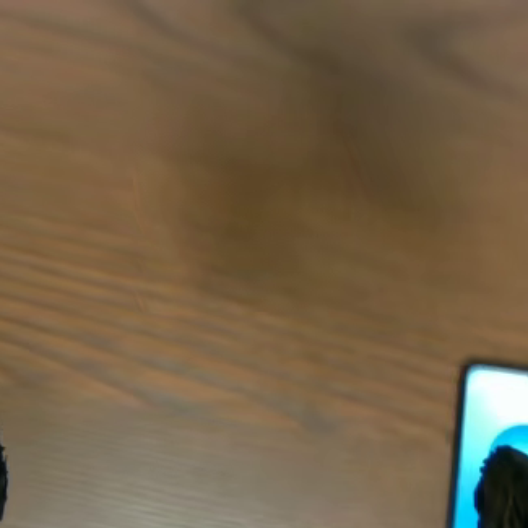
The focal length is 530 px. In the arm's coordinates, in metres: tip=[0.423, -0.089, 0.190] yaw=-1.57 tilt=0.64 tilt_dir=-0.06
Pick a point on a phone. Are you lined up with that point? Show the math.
Phone: pixel (527, 408)
Spot straight below the gripper: (223, 420)
Gap right in the picture ≈ 0.164 m
Gap up in the picture ≈ 0.007 m
Picture right, in the arm's axes = (cos(yaw), sin(yaw)) = (cos(-1.57), sin(-1.57)) = (0.001, -1.000)
Picture up, in the arm's axes = (-sin(yaw), cos(yaw)) = (1.000, 0.001)
Move = gap right * picture right + gap up * picture up = 0.164 * (0.001, -1.000) + 0.007 * (1.000, 0.001) = (0.007, -0.164) m
New position = tip + move = (0.423, -0.089) + (0.007, -0.164) = (0.430, -0.253) m
Distance to move = sqrt(0.007^2 + (-0.164)^2) = 0.164 m
Lined up (within 0.02 m)? 0.164 >= 0.02, so no
